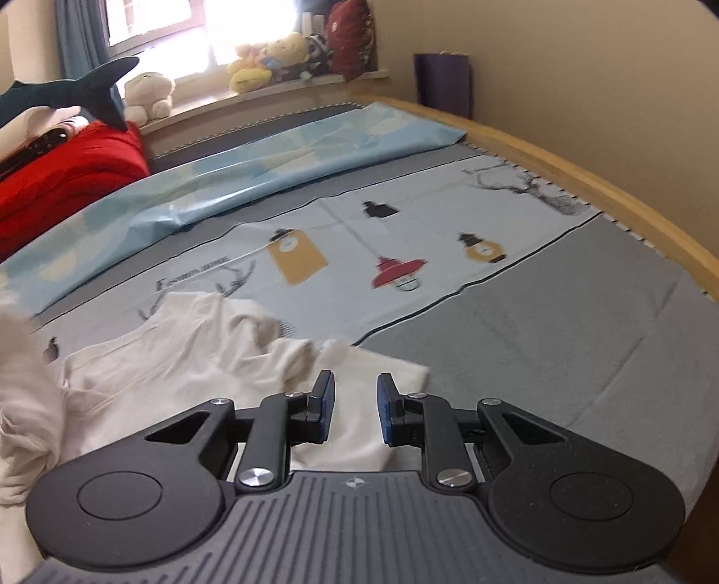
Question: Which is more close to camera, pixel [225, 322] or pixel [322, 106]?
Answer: pixel [225, 322]

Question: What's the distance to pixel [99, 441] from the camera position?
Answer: 0.272 m

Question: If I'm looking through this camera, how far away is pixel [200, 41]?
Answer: 1.314 m

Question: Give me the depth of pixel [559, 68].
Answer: 0.731 m

